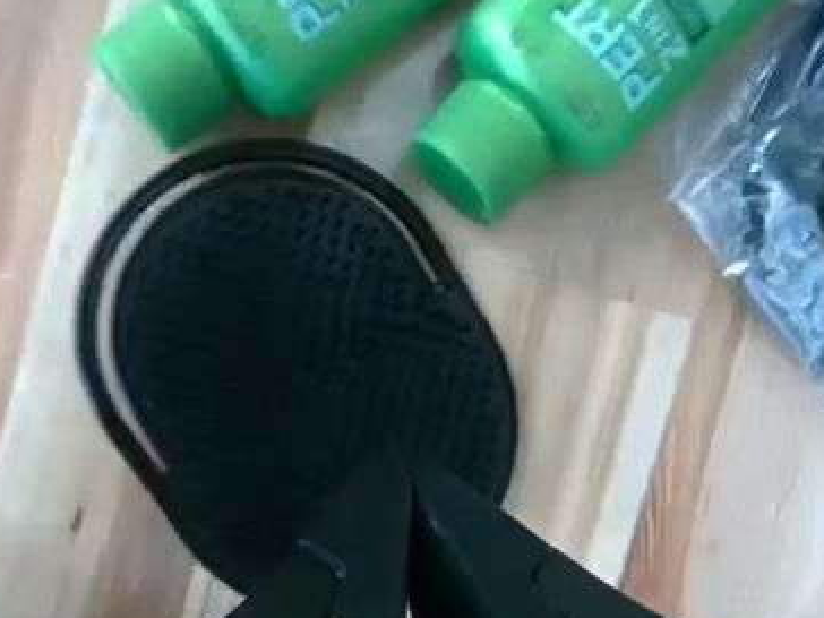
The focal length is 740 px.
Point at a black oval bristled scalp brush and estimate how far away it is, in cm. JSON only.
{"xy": [290, 354], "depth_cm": 15.1}
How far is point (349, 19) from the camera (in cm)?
12.7
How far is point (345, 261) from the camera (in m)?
0.151
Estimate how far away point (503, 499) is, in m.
0.157
